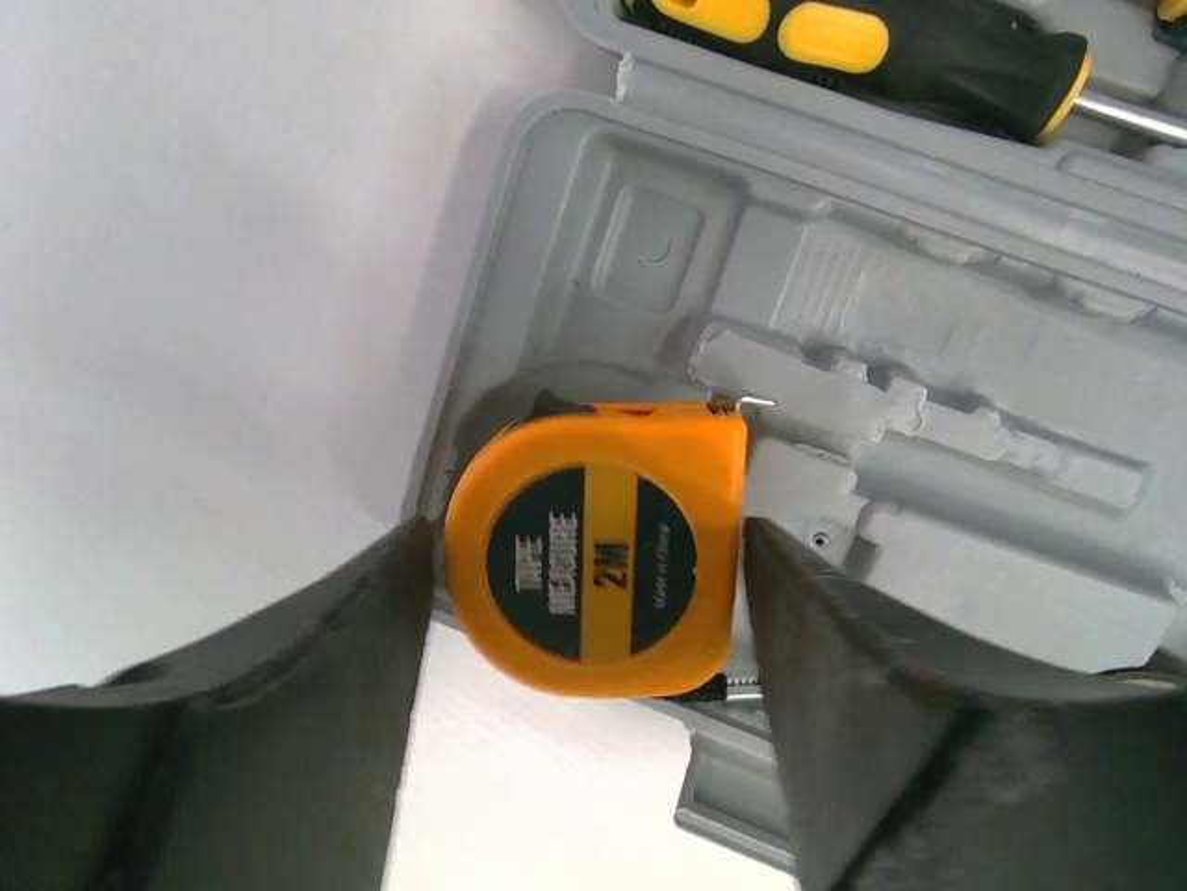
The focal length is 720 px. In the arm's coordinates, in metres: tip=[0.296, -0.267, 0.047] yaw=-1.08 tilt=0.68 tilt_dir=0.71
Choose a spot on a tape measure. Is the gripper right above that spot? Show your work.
Tape measure: at (596, 518)
Where the gripper would land: (588, 536)
Error right in the picture ≈ 0.004 m
Error up in the picture ≈ 0.009 m
Picture right, in the arm's axes = (cos(yaw), sin(yaw)) = (cos(-1.08), sin(-1.08)) = (0.471, -0.882)
Picture up, in the arm's axes = (-sin(yaw), cos(yaw)) = (0.882, 0.471)
Move = error right × picture right + error up × picture up = 0.004 × (0.471, -0.882) + 0.009 × (0.882, 0.471) = (0.010, 0.001) m
Goal = tip + move = (0.296, -0.267) + (0.010, 0.001) = (0.306, -0.266) m
Length of the move = √(0.010² + 0.001²) = 0.010 m
Lined up (within 0.02 m)? 0.010 < 0.02, so yes
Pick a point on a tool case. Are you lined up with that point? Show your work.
Tool case: at (954, 305)
Where the gripper would land: (588, 536)
Error right in the picture ≈ 0.075 m
Error up in the picture ≈ 0.046 m
Picture right, in the arm's axes = (cos(yaw), sin(yaw)) = (cos(-1.08), sin(-1.08)) = (0.471, -0.882)
Picture up, in the arm's axes = (-sin(yaw), cos(yaw)) = (0.882, 0.471)
Move = error right × picture right + error up × picture up = 0.075 × (0.471, -0.882) + 0.046 × (0.882, 0.471) = (0.076, -0.044) m
Goal = tip + move = (0.296, -0.267) + (0.076, -0.044) = (0.372, -0.311) m
Length of the move = √(0.076² + (-0.044)²) = 0.088 m
Lined up (within 0.02 m)? 0.088 ≥ 0.02, so no
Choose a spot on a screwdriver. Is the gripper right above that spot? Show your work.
Screwdriver: at (967, 64)
Where the gripper would land: (588, 536)
Error right in the picture ≈ 0.067 m
Error up in the picture ≈ 0.089 m
Picture right, in the arm's axes = (cos(yaw), sin(yaw)) = (cos(-1.08), sin(-1.08)) = (0.471, -0.882)
Picture up, in the arm's axes = (-sin(yaw), cos(yaw)) = (0.882, 0.471)
Move = error right × picture right + error up × picture up = 0.067 × (0.471, -0.882) + 0.089 × (0.882, 0.471) = (0.110, -0.017) m
Goal = tip + move = (0.296, -0.267) + (0.110, -0.017) = (0.406, -0.284) m
Length of the move = √(0.110² + (-0.017)²) = 0.111 m
Lined up (within 0.02 m)? 0.111 ≥ 0.02, so no
